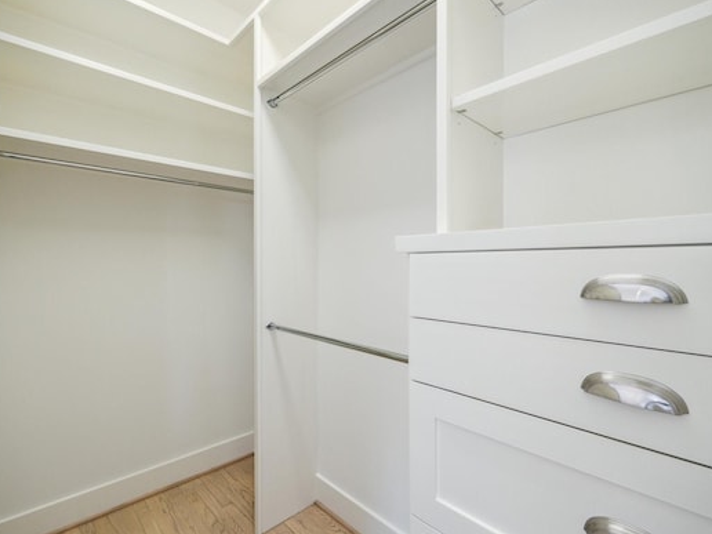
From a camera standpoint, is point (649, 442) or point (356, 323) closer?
point (649, 442)

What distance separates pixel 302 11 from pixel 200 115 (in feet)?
2.09

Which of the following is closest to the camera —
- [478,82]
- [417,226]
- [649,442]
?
[649,442]

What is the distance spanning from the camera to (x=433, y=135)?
1291 millimetres

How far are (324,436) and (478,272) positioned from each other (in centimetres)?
132

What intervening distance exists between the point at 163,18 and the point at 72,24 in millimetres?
414

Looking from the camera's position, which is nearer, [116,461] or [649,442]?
[649,442]

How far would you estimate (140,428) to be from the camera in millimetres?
1574

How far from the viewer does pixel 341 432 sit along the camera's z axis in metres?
1.56

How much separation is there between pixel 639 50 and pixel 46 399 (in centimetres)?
221

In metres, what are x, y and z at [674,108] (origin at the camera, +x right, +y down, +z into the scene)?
(0.68, -0.34, 0.83)

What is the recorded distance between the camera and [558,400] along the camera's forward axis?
1.98 ft

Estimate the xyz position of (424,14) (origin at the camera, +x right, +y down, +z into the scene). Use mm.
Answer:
(197, -762, 1073)

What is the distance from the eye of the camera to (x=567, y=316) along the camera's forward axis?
599 millimetres

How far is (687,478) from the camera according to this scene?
503 mm

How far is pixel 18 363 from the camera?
126cm

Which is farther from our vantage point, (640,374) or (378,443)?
(378,443)

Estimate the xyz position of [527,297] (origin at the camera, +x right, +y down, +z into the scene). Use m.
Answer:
(0.30, 0.06, 0.64)

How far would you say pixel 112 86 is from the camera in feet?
4.19

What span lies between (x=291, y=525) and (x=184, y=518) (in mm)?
505

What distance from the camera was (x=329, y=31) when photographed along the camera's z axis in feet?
3.63

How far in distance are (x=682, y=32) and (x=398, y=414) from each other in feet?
4.21

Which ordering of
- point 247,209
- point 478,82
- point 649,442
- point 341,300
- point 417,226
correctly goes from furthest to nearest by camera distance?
point 247,209, point 341,300, point 417,226, point 478,82, point 649,442
